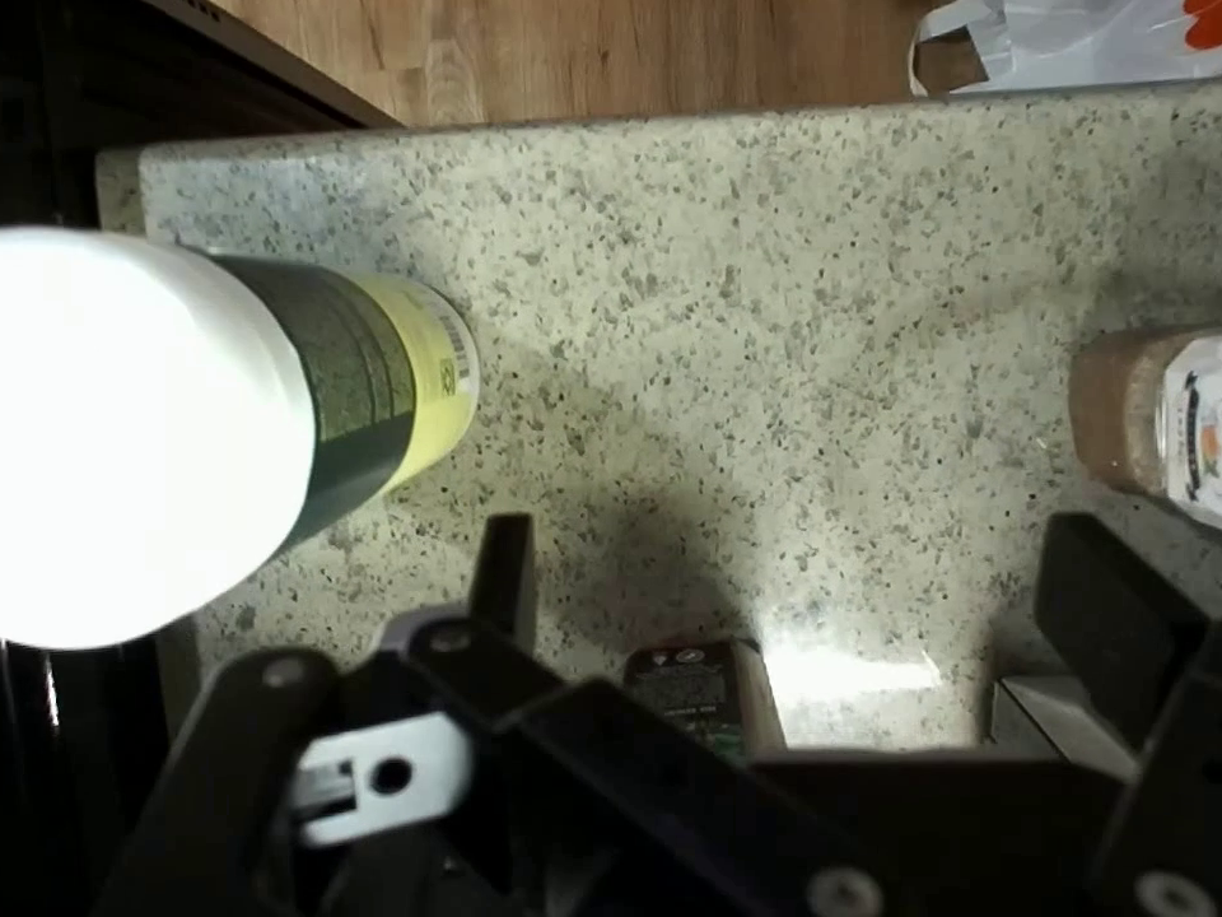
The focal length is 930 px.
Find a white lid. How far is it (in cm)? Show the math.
Position in the image: (79, 409)
Opposite edges: (52, 648), (96, 234)
Size in pixels = √((96 - 52)² + (648 - 234)²) = 416 px
True size ≈ 8.2 cm
Depth = focal length · true size / size in pixels = 930 · 8.2 / 416 = 18.3 cm
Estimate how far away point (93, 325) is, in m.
0.179
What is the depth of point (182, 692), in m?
0.415
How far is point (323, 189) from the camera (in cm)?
37.9
